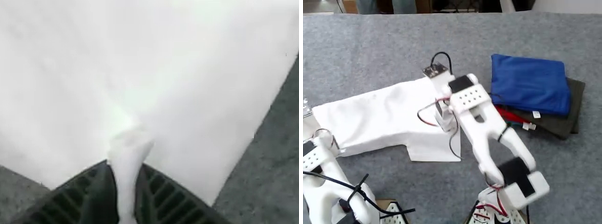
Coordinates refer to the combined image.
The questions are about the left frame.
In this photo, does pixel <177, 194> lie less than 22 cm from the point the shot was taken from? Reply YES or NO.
YES
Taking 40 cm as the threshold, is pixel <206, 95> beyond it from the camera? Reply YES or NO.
NO
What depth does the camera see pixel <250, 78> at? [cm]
Around 15.9 cm
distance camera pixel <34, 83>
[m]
Around 0.166 m
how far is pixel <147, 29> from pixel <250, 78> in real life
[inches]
Around 1.5 in
